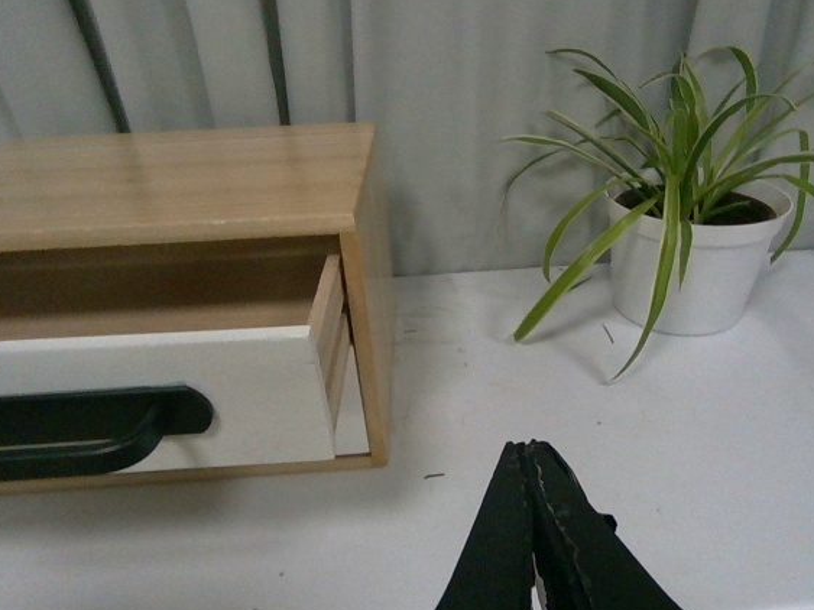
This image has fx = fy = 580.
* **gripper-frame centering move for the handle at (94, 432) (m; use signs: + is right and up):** [-0.165, -0.096]
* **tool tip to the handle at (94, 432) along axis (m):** 0.116
